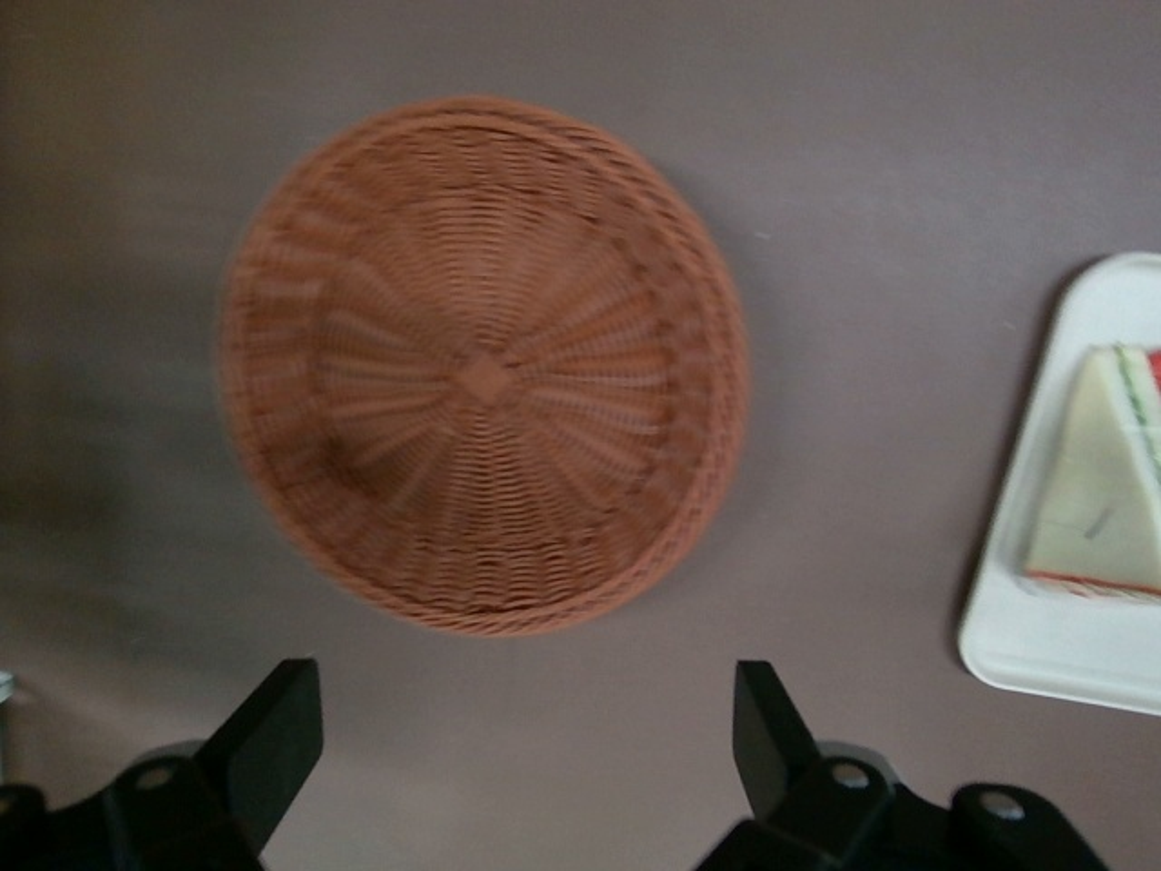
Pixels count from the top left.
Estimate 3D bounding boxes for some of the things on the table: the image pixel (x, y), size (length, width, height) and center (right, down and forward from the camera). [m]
- brown wicker basket: [483, 363]; [0.284, 0.283, 0.060]; [-0.055, -0.031, 0.409] m

